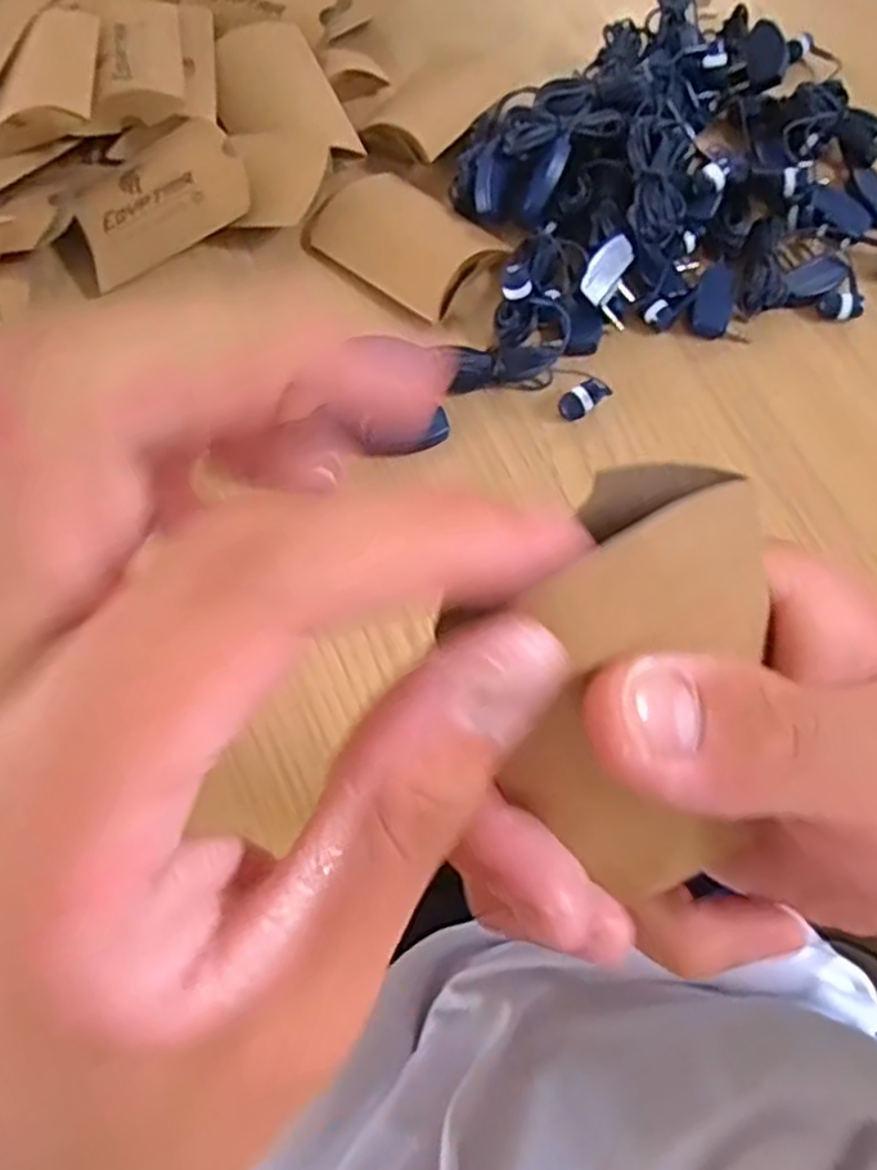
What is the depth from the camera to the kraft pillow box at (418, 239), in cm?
38.6
